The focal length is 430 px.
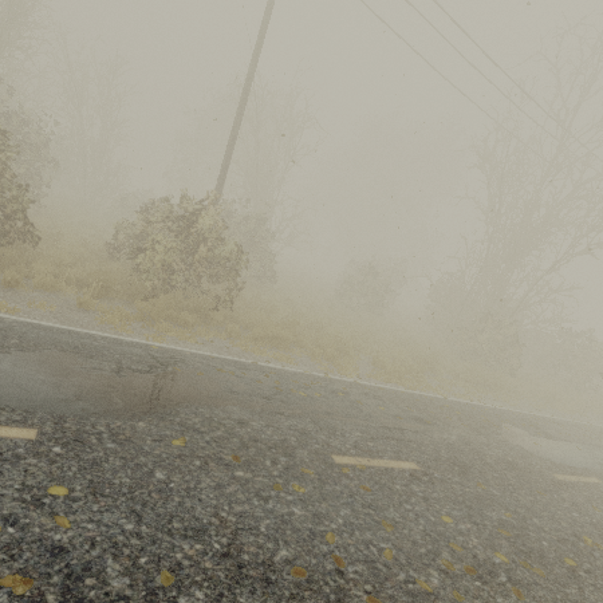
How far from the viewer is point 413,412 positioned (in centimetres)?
891

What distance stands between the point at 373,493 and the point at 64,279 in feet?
29.2

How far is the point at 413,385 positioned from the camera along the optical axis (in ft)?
40.3

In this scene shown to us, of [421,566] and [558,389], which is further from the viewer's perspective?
[558,389]

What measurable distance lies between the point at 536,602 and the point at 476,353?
15.7m

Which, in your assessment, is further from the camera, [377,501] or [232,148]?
[232,148]

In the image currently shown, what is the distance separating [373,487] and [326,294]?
20.6 metres

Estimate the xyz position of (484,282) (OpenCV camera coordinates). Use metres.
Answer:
(8.40, -0.76, 20.76)

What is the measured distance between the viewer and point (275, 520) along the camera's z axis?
386cm

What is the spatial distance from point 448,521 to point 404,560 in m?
1.20

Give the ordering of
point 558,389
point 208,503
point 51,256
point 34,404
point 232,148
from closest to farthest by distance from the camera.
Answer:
1. point 208,503
2. point 34,404
3. point 51,256
4. point 232,148
5. point 558,389

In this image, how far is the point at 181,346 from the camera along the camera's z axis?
27.9 ft

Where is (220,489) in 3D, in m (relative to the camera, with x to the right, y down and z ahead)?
(-0.80, 1.87, 4.01)

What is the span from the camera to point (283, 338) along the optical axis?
1138cm

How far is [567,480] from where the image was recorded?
7.94 m

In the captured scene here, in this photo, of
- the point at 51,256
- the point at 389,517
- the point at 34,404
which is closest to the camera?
the point at 34,404

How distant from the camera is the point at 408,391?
10675mm

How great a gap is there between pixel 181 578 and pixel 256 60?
15.2m

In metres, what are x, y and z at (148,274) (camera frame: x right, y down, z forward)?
(-3.78, -0.63, 10.39)

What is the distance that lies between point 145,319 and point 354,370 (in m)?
5.47

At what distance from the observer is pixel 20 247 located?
36.6 feet

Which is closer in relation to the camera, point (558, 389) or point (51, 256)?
point (51, 256)
